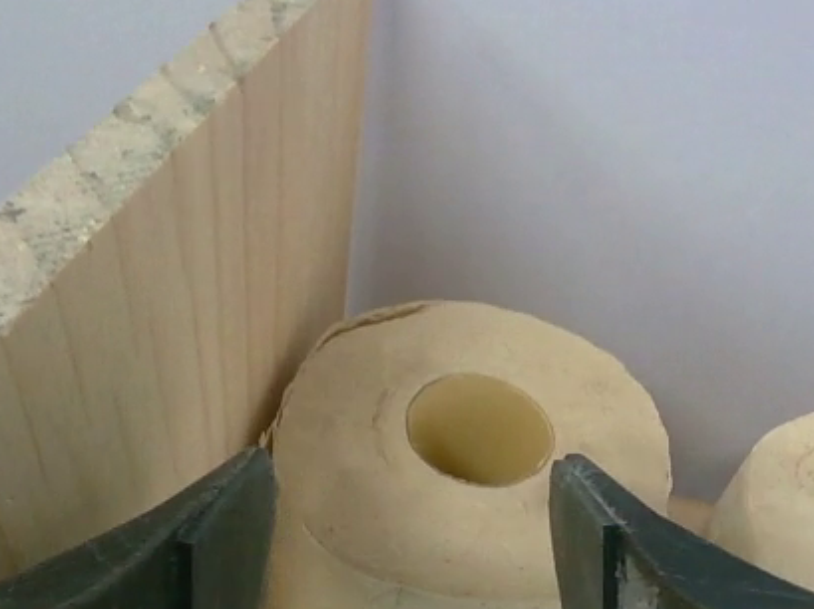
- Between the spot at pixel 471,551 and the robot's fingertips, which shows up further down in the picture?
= the spot at pixel 471,551
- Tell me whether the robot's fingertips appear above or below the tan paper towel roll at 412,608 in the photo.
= above
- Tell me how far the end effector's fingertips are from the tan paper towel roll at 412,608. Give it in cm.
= 5.2
